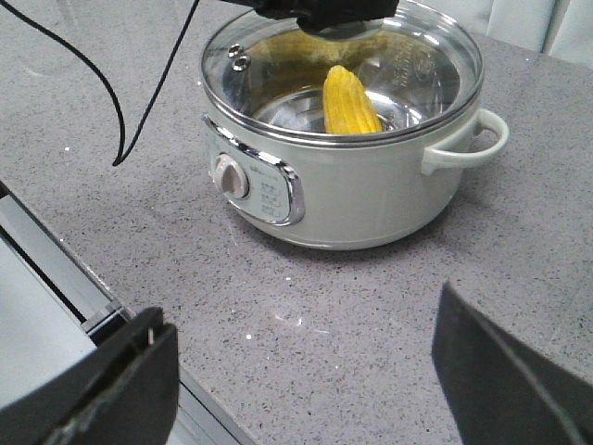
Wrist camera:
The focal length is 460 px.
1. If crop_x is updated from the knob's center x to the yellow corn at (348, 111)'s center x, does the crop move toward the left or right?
right
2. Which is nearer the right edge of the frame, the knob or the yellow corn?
the yellow corn
